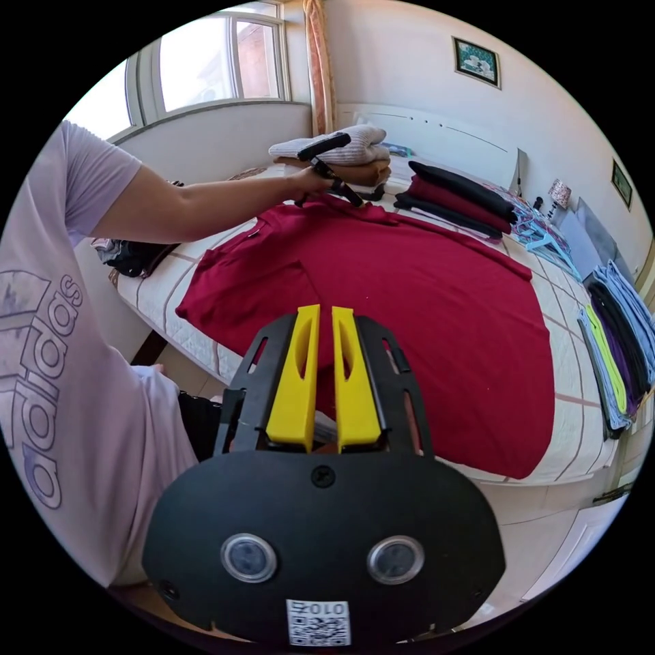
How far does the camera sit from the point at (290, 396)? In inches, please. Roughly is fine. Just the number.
3
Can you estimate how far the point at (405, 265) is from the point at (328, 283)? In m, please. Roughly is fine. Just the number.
0.16
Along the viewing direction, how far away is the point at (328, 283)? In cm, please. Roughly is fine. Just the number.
32
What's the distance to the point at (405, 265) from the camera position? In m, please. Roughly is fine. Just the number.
0.34
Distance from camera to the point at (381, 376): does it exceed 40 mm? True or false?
True.
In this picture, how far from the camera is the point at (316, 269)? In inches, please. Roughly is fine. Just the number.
13
